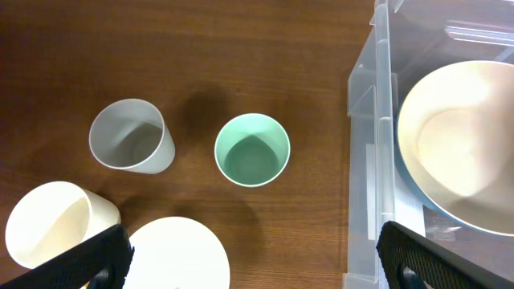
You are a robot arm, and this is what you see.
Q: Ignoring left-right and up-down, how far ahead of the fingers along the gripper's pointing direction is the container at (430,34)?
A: 258 millimetres
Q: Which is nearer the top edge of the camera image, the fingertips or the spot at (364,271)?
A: the fingertips
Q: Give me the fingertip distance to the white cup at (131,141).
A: 291 millimetres
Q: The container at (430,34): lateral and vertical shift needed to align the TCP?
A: right: 203 millimetres, then up: 55 millimetres
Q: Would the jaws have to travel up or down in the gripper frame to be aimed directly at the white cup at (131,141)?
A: down
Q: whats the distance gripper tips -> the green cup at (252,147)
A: 252 millimetres
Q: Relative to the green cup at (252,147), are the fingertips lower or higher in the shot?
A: lower
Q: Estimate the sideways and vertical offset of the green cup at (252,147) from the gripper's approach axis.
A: left: 7 millimetres, then down: 82 millimetres
